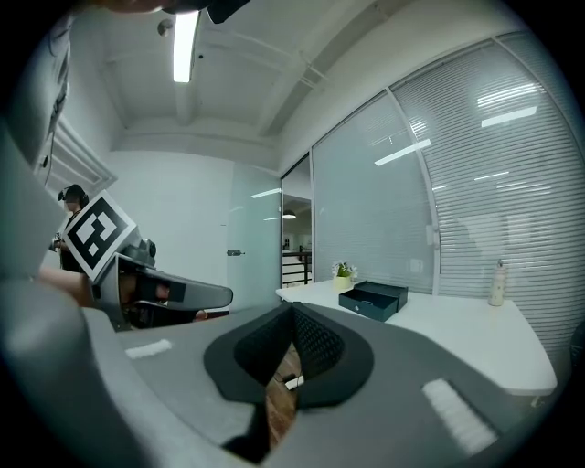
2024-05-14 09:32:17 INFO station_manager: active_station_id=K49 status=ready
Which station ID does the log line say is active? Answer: The active station ID is K49.
Any idea how far the point at x=263, y=260 is from the box @ x=373, y=299? Give it in m. Answer: Just about 1.84 m.
How far back from the lens is the point at x=215, y=315? Give it in m. Answer: Depth: 1.61 m.
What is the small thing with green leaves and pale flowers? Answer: It is a small potted plant.
Given the box @ x=373, y=299 and the point at x=273, y=260, return the one closer to the camera. Answer: The box @ x=373, y=299.
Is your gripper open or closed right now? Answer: It looks closed, with the tips of the two black fingers meeting.
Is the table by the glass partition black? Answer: No, the table by the glass partition is white.
